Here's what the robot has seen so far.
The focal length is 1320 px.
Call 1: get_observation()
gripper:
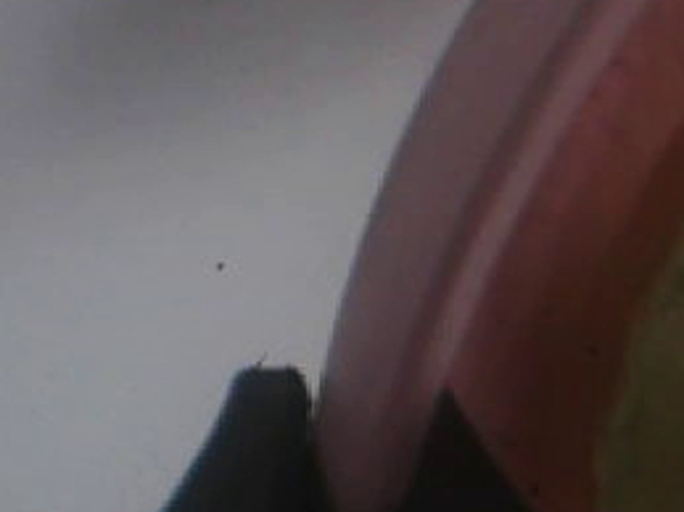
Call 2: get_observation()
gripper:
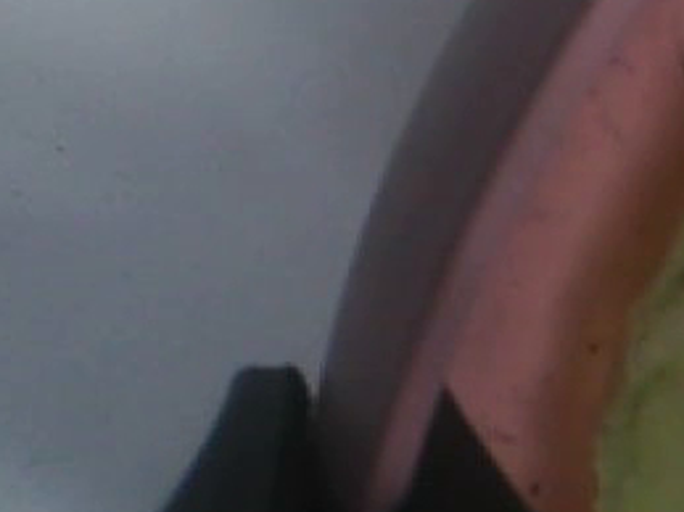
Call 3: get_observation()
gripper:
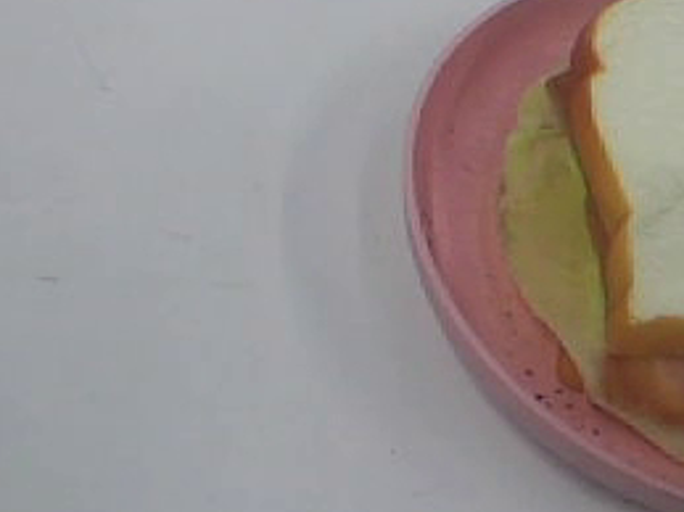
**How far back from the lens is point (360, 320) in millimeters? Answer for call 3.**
420 mm

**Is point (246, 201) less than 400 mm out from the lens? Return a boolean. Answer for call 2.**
true

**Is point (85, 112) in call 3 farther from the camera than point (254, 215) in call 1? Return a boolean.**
true

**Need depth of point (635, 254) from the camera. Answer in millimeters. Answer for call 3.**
378 mm

